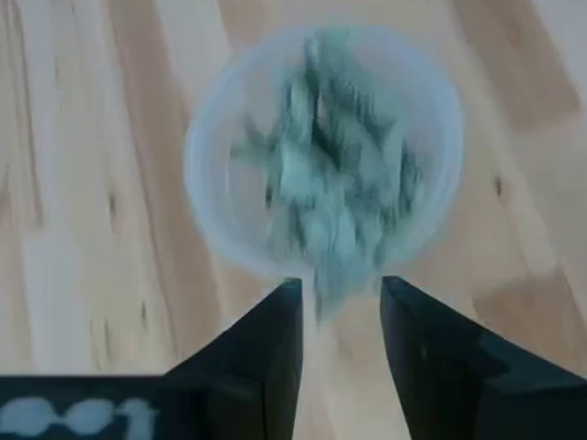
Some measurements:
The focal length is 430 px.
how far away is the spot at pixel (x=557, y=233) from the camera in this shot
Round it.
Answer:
21 cm
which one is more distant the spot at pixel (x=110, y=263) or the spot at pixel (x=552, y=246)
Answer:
The spot at pixel (x=110, y=263)
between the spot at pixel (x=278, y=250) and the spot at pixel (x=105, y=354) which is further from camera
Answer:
The spot at pixel (x=105, y=354)
